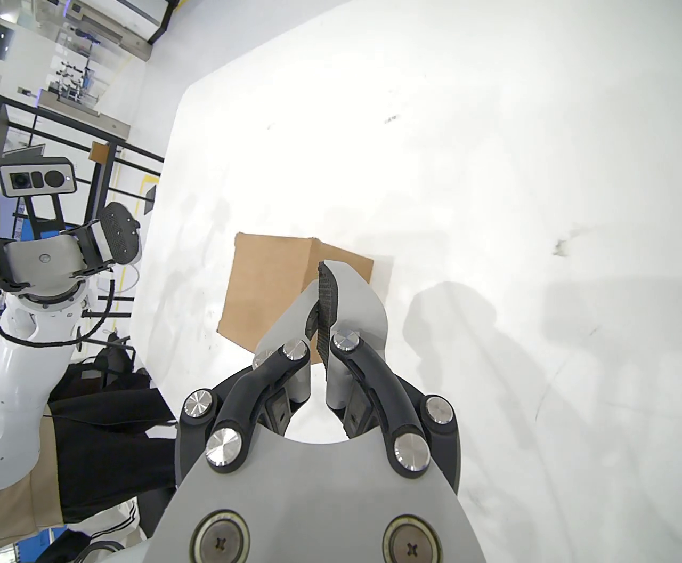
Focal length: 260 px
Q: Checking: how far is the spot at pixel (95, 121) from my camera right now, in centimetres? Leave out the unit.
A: 255.0
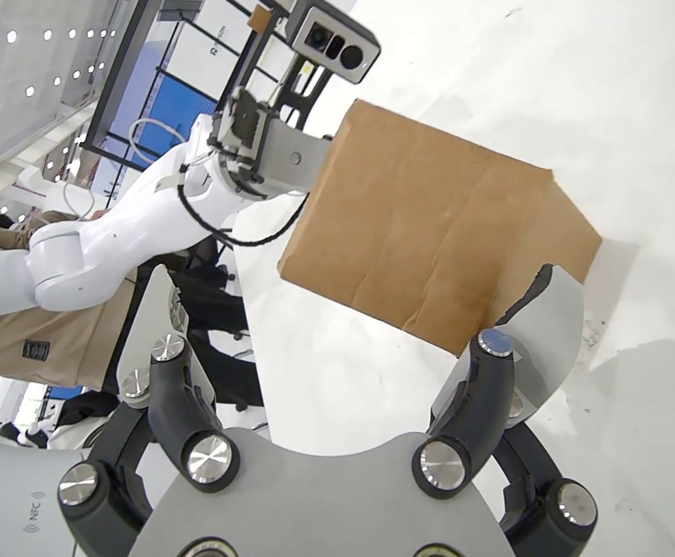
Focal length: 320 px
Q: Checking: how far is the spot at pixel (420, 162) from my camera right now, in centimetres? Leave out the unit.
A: 12.7
